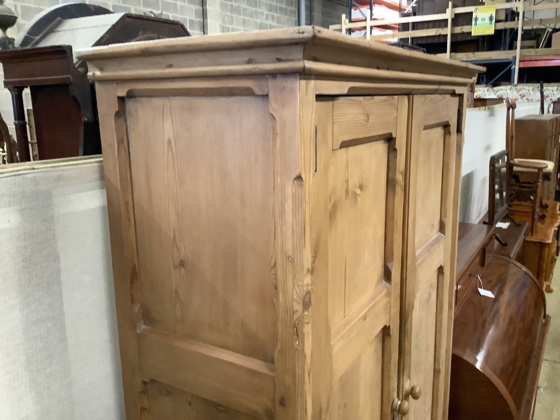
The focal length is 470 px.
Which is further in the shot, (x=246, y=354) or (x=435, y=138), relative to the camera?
(x=435, y=138)

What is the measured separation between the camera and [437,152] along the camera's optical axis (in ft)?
4.08

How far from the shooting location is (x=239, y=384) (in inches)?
31.5

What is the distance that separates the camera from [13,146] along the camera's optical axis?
2.50 m

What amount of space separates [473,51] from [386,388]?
7493 mm

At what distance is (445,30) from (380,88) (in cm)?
730

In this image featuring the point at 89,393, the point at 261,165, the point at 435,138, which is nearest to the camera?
the point at 261,165

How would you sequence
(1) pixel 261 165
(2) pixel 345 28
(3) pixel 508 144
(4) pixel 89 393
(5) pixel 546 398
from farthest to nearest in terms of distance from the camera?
(2) pixel 345 28 > (3) pixel 508 144 > (5) pixel 546 398 > (4) pixel 89 393 > (1) pixel 261 165

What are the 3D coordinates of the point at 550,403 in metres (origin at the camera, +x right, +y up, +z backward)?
(1.44, -1.03, -2.48)

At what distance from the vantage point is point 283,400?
75cm

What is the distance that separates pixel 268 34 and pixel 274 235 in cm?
29

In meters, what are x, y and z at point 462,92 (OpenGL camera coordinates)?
(0.52, 0.33, -1.32)

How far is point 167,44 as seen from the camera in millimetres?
676

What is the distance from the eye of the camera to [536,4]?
746cm

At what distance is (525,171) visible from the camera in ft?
12.2

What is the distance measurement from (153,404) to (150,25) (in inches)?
35.7

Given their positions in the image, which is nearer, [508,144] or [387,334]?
[387,334]

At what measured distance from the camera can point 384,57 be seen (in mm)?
791

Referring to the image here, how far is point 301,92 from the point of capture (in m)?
0.61

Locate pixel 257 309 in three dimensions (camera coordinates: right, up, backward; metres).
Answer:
(-0.04, -0.16, -0.76)

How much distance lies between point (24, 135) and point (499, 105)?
394cm

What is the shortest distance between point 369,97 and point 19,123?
38.7 inches

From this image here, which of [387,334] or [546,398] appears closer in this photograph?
[387,334]
